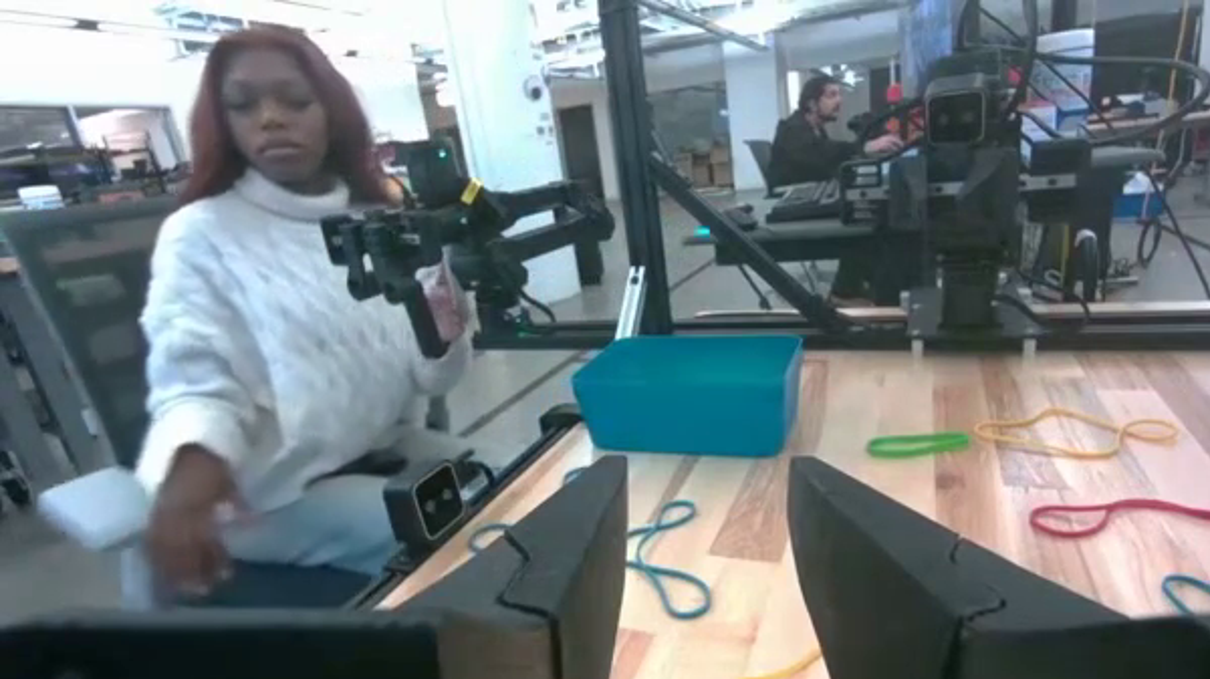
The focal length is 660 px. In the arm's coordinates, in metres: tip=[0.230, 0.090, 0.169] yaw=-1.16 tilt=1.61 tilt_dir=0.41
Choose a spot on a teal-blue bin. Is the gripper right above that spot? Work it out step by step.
Teal-blue bin: at (678, 393)
Spot straight below the gripper: below the picture
Error right in the picture ≈ -0.001 m
Error up in the picture ≈ 0.392 m
Picture right, in the arm's axes = (cos(yaw), sin(yaw)) = (cos(-1.16), sin(-1.16)) = (0.399, -0.917)
Picture up, in the arm's axes = (-sin(yaw), cos(yaw)) = (0.917, 0.399)
Move = error right · picture right + error up · picture up = -0.001 · (0.399, -0.917) + 0.392 · (0.917, 0.399) = (0.359, 0.157) m
New position = tip + move = (0.230, 0.090) + (0.359, 0.157) = (0.589, 0.247) m
Length of the move = √(0.359² + 0.157²) = 0.392 m
Lined up (within 0.02 m)? 0.392 ≥ 0.02, so no
